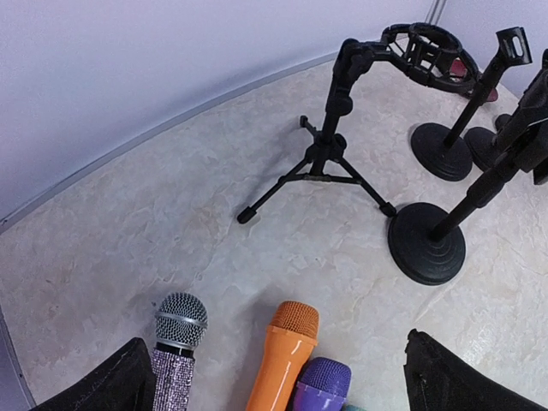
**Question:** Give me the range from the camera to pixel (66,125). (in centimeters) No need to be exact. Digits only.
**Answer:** 32

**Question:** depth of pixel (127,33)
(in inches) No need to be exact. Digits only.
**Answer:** 12

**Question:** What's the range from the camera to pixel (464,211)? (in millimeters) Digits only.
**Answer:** 267

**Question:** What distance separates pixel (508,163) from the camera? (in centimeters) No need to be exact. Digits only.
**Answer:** 19

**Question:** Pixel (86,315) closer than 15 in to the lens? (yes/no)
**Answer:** Yes

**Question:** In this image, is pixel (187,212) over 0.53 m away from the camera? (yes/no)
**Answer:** No

